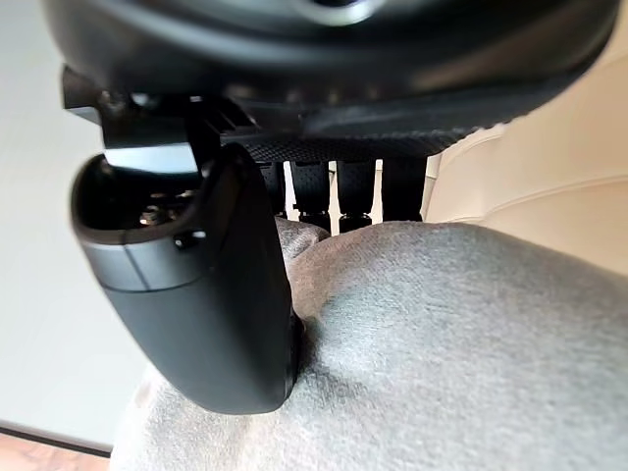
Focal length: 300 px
- the point at (514, 141) or the point at (316, 409) nearer camera: The point at (316, 409).
- the cushion at (442, 334) or the point at (207, 298) nearer camera: The point at (207, 298).
- the point at (250, 129) or the point at (593, 218) nearer camera: The point at (250, 129).
- the point at (503, 26) depth from viewpoint: 4.4 centimetres.
- the point at (256, 90) camera depth: 5.1 centimetres.
